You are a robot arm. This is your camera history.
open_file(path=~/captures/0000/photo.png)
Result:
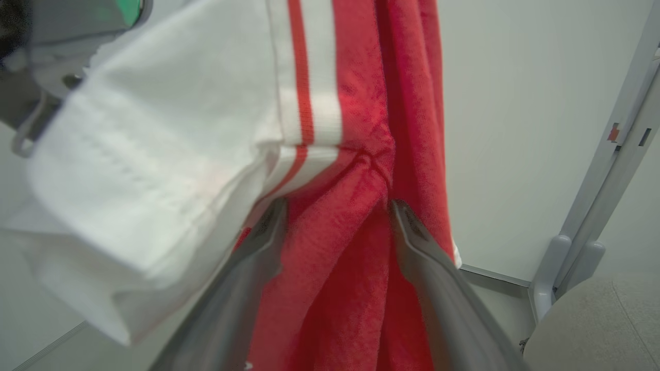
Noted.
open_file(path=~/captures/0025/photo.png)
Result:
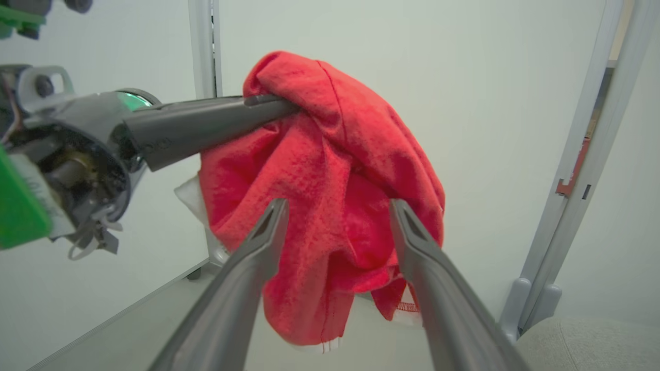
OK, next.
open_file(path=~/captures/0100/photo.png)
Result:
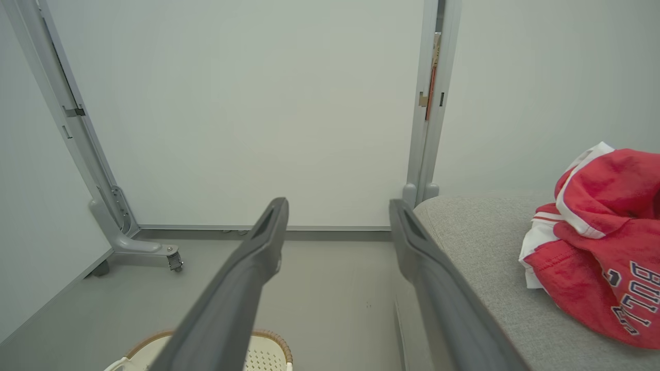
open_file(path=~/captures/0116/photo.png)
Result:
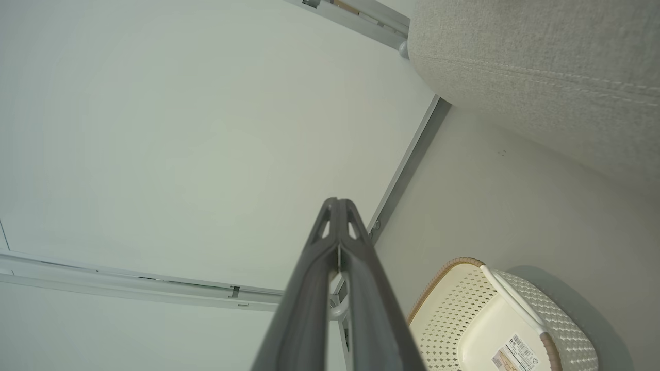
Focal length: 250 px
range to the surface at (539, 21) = 176 millimeters
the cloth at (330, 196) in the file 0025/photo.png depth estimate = 131 millimeters
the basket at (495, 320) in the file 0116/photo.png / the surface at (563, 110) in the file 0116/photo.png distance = 461 millimeters
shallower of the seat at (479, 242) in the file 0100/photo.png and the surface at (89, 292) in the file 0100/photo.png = the seat at (479, 242) in the file 0100/photo.png
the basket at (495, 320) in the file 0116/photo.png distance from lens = 480 millimeters
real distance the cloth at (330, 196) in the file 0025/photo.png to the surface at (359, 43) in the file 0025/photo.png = 630 millimeters
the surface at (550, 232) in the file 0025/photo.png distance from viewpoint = 586 millimeters
